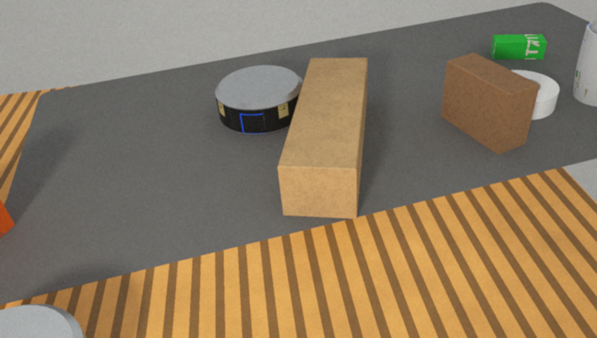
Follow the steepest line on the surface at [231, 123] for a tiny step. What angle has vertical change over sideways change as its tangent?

about 90 degrees

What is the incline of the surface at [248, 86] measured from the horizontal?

about 0 degrees

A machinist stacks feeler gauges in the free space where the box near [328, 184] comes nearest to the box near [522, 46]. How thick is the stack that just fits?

about 16 centimetres

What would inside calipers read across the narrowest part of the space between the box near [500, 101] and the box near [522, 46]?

about 11 centimetres

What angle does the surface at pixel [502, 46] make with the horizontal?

about 88 degrees

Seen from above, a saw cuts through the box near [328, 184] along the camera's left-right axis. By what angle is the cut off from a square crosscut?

about 12 degrees

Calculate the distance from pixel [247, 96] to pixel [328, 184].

about 15 centimetres

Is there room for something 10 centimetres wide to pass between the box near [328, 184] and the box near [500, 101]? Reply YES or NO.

NO

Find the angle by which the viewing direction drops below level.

about 37 degrees

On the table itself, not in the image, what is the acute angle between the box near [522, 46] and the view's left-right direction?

about 9 degrees

